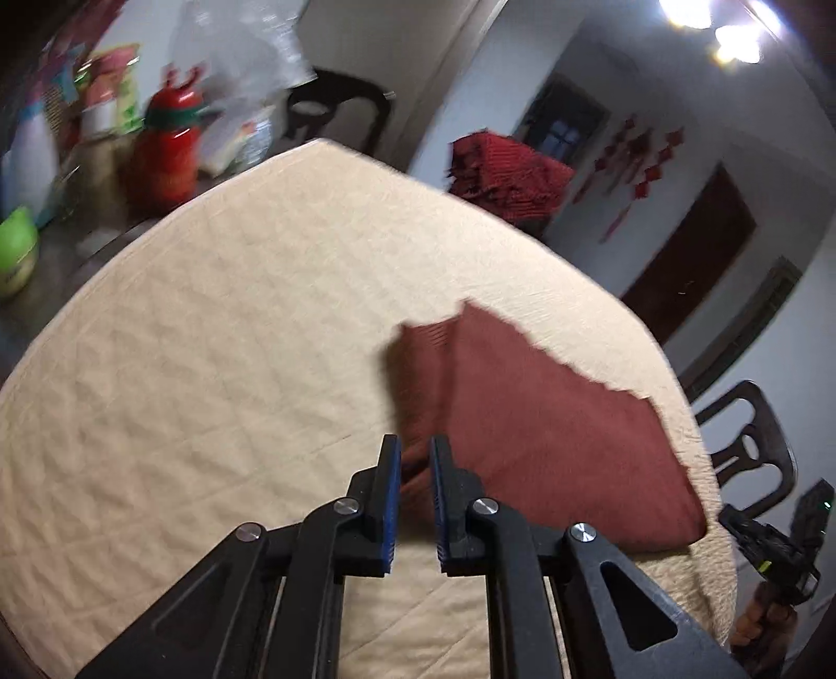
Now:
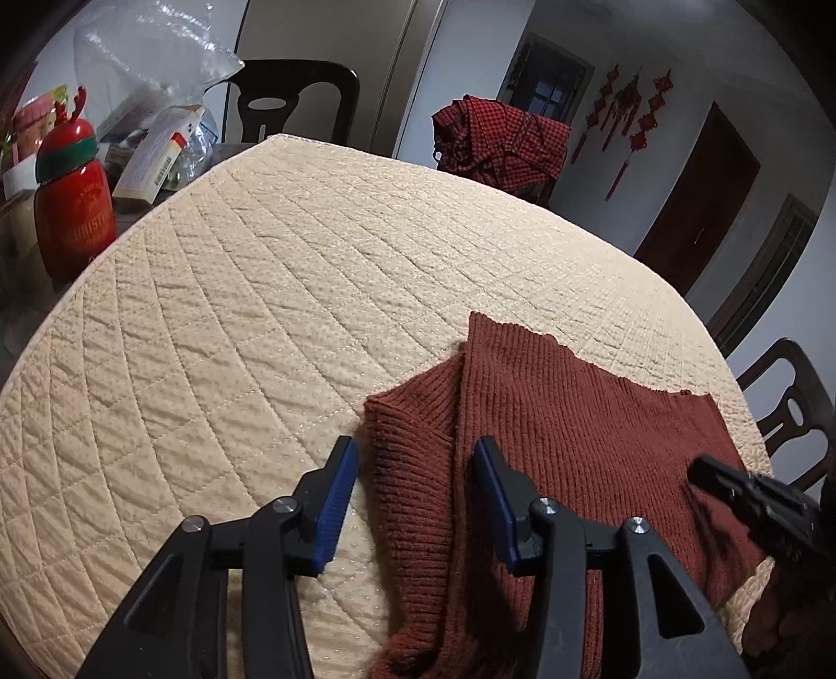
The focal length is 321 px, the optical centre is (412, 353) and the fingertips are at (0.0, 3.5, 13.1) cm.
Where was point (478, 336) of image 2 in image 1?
[464, 315]
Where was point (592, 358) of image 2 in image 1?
[549, 348]
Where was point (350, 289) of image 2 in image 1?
[374, 280]
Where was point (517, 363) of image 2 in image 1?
[489, 342]
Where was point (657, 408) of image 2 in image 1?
[596, 391]
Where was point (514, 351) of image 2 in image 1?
[488, 332]
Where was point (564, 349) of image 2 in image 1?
[525, 336]
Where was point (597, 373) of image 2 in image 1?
[549, 359]
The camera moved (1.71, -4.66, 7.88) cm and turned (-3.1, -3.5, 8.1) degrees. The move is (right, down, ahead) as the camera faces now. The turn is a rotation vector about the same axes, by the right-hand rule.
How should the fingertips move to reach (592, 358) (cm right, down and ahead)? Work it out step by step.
Same point in image 1: (549, 348)
Lens distortion: large, but it has little effect on this depth
With the camera's turn undone = (549, 348) rotated by (3.1, 3.5, -8.1) degrees = (570, 309)
Parallax in y = 309 - 358 = -49 px
Pixels from centre = 309 - 353 = -44 px
Depth = (focal length * move down - pixels from centre * move ahead) / parallax = (321 * (-4.66) - (-44) * 7.88) / (-49) = (-1495.86 - (-346.72)) / (-49) = -1149.14 / (-49) = 23.5 cm
Right of the camera ~ 14.9 cm
Down from the camera ~ 0.4 cm
Offset = (right, down, depth) - fingertips = (14.9, 0.4, 23.5) - (0.0, 3.5, 13.1) = (14.9, -3.1, 10.4) cm
If I closed now, would that point be between the fingertips? no
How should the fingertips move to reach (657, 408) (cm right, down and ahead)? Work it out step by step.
Same point in image 1: (596, 391)
Lens distortion: too large to triangulate
Depth by eye ~ 19.2 cm
Right of the camera ~ 19.0 cm
Down from the camera ~ 4.3 cm
Offset = (right, down, depth) - fingertips = (19.0, 4.3, 19.2) - (0.0, 3.5, 13.1) = (19.0, 0.8, 6.1) cm
If I closed now, would that point be between the fingertips? no
